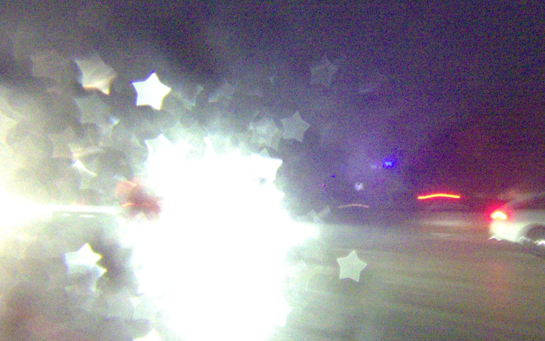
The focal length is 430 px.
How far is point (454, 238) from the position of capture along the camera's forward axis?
10442 mm

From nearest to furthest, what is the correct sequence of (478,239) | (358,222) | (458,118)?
(478,239) → (358,222) → (458,118)

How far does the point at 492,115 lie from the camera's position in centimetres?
5393

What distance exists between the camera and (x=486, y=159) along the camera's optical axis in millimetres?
49296

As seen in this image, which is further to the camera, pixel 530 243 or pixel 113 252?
pixel 113 252

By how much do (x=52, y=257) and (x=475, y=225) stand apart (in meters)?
10.5

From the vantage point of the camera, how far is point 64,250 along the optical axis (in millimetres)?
12525

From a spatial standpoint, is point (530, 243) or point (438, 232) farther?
point (438, 232)

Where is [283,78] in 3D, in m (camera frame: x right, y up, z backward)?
(0.05, 0.34, -1.67)

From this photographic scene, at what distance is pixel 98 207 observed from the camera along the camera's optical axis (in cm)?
3199

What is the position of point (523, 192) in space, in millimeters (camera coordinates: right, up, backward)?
(5700, -484, -9497)

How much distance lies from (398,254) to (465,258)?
4.89ft

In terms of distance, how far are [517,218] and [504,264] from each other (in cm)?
108

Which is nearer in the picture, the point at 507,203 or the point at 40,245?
the point at 507,203

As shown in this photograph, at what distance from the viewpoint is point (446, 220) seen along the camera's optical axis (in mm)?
10620

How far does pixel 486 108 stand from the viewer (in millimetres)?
55444

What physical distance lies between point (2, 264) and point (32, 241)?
18.8 ft

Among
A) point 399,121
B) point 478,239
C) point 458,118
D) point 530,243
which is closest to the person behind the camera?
point 530,243

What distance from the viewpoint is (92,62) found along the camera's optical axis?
4.32 feet

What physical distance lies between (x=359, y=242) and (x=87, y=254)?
751 cm

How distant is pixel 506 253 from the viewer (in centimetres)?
960

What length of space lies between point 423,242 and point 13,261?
1017cm

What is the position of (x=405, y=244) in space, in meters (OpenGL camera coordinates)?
(3.68, -1.97, -11.61)
